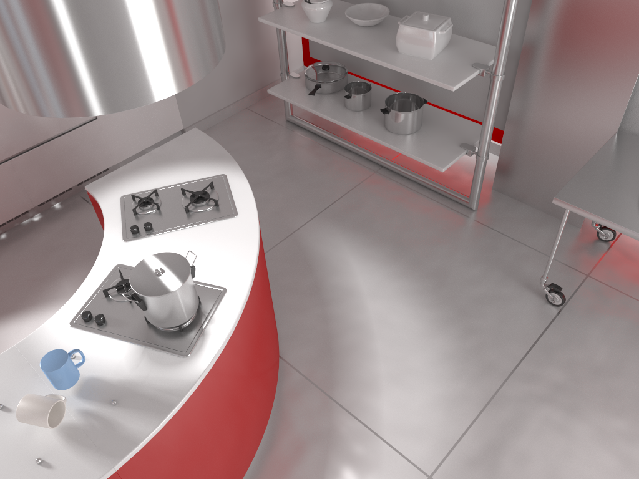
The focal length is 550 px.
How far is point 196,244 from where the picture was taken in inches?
83.1

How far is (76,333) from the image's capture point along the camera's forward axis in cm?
183

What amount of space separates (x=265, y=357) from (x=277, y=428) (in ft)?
1.44

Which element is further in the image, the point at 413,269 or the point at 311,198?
the point at 311,198

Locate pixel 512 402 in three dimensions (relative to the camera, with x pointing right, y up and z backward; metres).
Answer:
(0.88, -0.75, -2.53)

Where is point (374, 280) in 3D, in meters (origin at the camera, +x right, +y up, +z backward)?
(0.31, -0.23, -3.11)

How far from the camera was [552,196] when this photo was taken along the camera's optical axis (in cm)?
334

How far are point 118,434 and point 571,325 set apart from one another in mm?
2247

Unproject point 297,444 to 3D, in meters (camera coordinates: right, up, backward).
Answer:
(-0.10, -0.90, -2.44)

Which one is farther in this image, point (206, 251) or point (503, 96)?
point (503, 96)

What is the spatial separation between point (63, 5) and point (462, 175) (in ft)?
9.89

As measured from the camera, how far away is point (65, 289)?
318 cm

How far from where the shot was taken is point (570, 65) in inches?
112

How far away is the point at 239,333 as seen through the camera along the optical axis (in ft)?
6.19

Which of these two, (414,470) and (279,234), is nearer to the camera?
(414,470)

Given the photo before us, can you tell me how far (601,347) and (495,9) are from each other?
73.6 inches

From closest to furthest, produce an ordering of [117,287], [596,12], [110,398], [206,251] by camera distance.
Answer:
[110,398] < [117,287] < [206,251] < [596,12]

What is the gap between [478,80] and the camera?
335 cm

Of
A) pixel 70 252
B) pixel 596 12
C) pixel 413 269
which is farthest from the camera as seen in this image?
pixel 70 252

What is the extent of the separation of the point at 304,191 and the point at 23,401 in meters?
2.43

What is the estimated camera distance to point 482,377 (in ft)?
8.64

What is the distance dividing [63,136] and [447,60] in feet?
7.87

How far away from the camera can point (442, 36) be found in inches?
117
